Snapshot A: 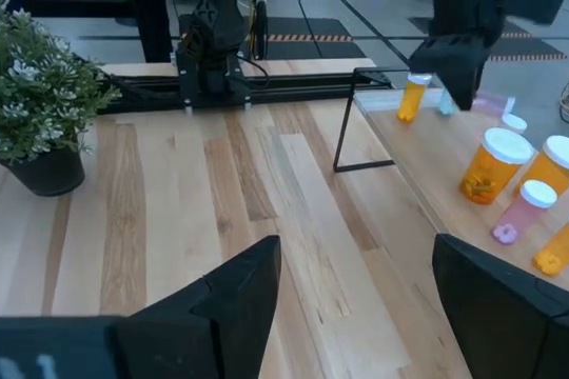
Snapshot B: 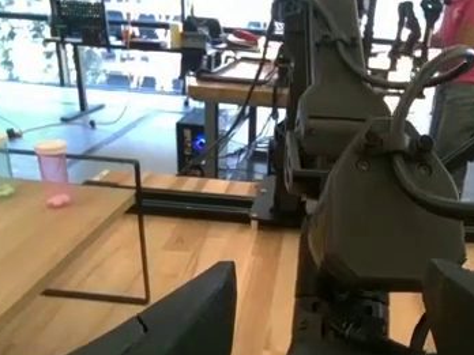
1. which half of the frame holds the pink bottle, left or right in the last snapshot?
left
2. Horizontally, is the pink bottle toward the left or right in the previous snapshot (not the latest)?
right
